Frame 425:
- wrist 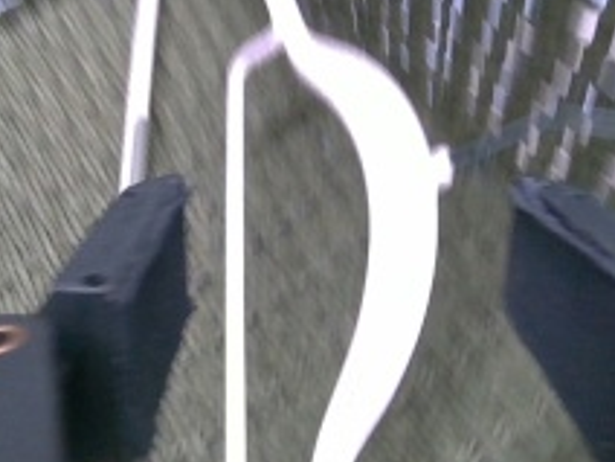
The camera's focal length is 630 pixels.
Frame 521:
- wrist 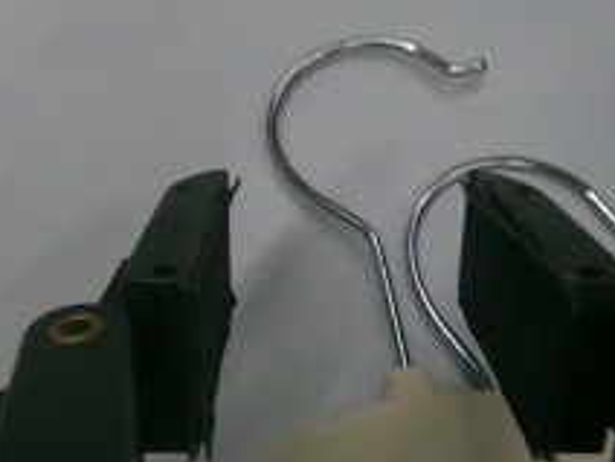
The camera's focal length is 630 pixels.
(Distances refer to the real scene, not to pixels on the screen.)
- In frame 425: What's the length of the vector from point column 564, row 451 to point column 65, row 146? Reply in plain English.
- The actual distance between point column 564, row 451 and point column 65, row 146 is close to 8.6 inches.
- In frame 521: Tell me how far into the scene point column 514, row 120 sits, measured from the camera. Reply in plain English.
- The camera is separated from point column 514, row 120 by 5.7 inches.
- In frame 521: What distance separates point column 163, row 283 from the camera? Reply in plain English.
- The distance from the camera to point column 163, row 283 is 2.7 inches.
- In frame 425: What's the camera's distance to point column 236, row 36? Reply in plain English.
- Point column 236, row 36 sits 11.1 inches from the camera.
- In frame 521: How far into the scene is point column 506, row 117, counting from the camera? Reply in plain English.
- Along the camera's viewing axis, point column 506, row 117 is 5.7 inches out.
